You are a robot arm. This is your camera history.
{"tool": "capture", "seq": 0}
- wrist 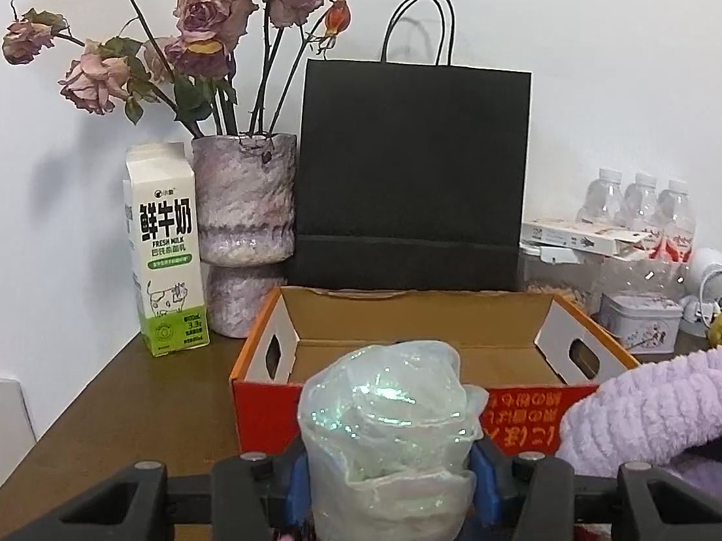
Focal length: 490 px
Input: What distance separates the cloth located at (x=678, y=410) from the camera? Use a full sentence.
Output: From the look of it, the cloth located at (x=678, y=410) is 14.3 cm from the camera.
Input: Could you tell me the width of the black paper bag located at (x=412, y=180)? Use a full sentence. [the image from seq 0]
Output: The black paper bag located at (x=412, y=180) is roughly 25.2 cm across.
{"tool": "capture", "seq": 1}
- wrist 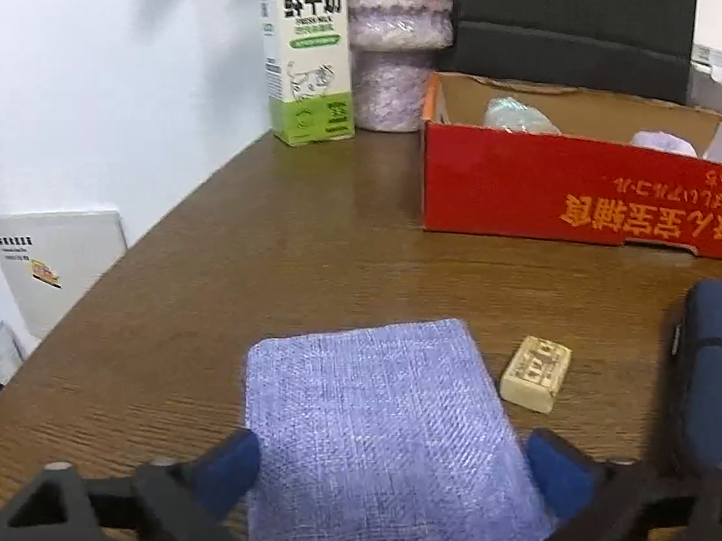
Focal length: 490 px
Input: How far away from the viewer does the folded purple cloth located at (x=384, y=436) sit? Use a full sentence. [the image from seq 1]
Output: Along the camera's viewing axis, the folded purple cloth located at (x=384, y=436) is 15.5 cm out.
